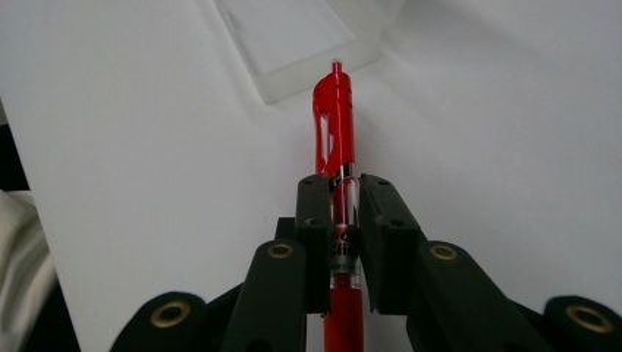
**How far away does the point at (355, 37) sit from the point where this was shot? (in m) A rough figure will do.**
0.19 m

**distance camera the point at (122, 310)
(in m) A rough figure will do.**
0.13 m

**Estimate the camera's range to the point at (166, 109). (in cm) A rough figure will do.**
18 cm

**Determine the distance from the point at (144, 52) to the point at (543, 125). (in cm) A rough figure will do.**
23 cm

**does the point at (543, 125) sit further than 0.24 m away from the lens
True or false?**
false

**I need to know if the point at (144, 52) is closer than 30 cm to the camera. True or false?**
true

